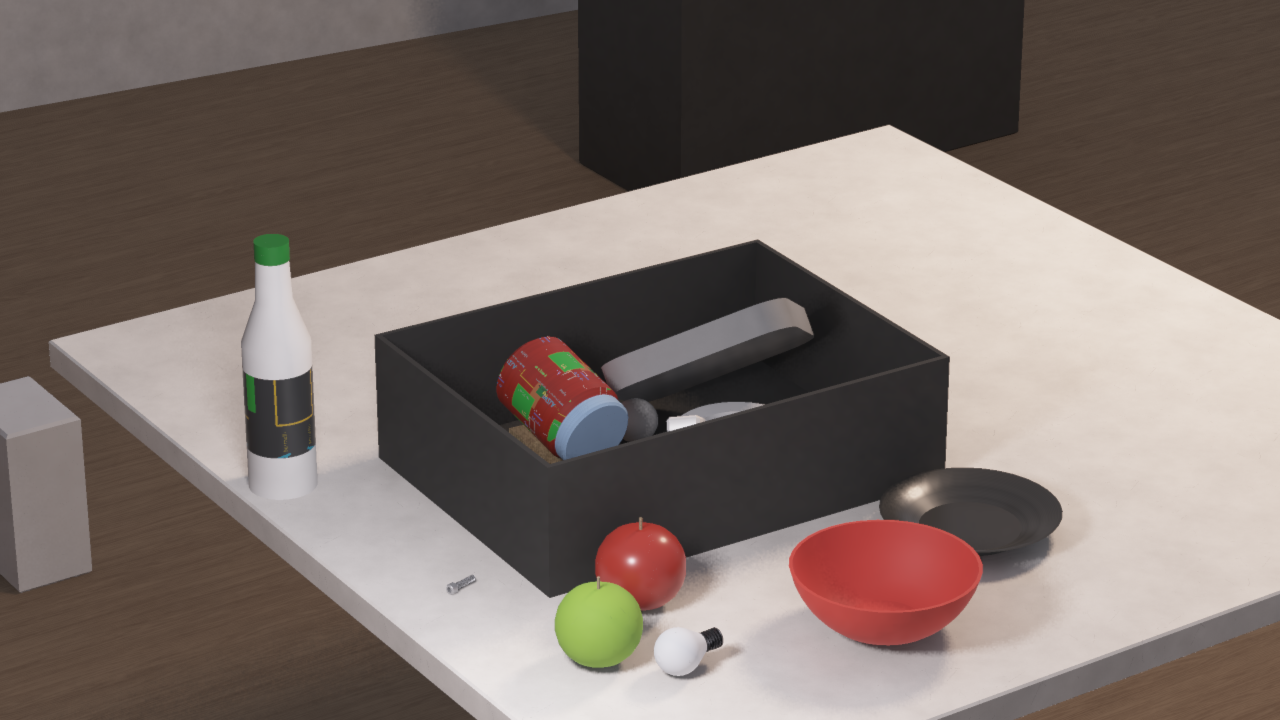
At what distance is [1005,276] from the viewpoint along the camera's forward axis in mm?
3475

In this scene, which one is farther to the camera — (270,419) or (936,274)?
(936,274)

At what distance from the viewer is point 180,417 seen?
319.1 centimetres

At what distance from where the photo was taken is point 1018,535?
2976 mm

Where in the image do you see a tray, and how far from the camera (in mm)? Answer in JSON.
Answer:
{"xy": [709, 351], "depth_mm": 3041}

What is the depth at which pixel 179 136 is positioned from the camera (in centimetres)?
564.8

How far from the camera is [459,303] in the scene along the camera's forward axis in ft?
11.212

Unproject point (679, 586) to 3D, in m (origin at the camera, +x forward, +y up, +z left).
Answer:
(2.853, -0.184, -0.032)

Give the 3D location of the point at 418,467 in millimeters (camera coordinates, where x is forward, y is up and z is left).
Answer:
(3050, -93, 192)

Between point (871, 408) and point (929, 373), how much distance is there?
63mm

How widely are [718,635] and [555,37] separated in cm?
337.8

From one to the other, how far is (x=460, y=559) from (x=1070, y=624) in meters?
0.511

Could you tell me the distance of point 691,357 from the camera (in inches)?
119.82

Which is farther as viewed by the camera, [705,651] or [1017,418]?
[1017,418]

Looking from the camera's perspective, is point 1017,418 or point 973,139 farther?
point 973,139

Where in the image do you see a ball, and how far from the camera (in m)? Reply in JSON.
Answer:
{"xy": [640, 419], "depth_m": 3.114}

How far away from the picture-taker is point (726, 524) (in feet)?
9.711

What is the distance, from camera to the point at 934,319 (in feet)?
11.098

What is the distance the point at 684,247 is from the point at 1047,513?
26.56 inches
